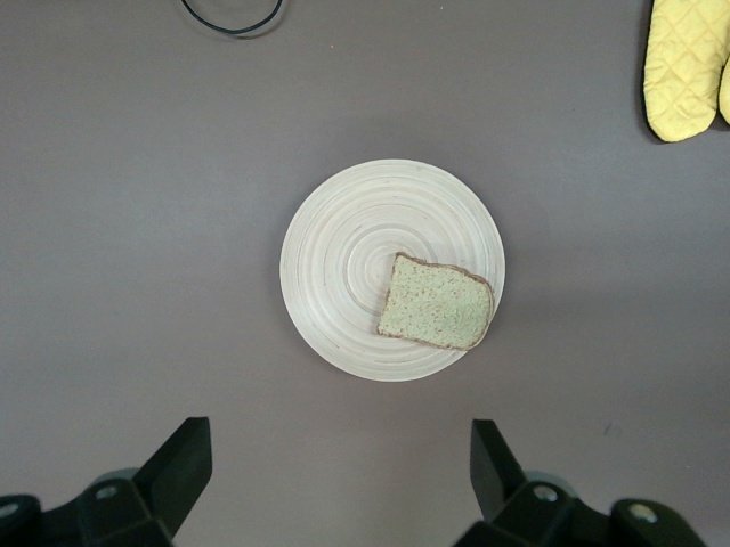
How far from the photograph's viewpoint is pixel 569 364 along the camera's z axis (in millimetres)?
651

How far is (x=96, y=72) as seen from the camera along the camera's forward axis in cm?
60.6

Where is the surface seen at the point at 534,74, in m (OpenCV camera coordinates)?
(0.227, -0.280, 0.602)

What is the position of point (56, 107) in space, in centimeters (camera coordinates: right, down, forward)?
(-43.6, -23.9, 61.2)

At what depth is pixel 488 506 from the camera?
0.414ft

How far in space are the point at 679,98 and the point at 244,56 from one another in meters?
0.59

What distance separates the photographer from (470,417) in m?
0.66

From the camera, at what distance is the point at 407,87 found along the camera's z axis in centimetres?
60.8

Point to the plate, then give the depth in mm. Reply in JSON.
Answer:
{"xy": [342, 268], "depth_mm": 621}

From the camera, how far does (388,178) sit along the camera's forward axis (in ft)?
1.94

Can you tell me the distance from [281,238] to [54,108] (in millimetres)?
363

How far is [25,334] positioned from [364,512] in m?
0.58

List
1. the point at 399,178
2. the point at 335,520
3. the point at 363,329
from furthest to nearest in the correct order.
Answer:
the point at 335,520
the point at 363,329
the point at 399,178

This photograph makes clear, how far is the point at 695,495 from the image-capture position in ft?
2.21

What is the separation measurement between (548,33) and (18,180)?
2.518 feet

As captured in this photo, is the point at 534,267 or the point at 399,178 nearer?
the point at 399,178

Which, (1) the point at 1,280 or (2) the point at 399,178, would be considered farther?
(1) the point at 1,280

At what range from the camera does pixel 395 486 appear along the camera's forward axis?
0.68 metres

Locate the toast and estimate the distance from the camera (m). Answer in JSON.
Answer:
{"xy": [436, 303], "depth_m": 0.599}
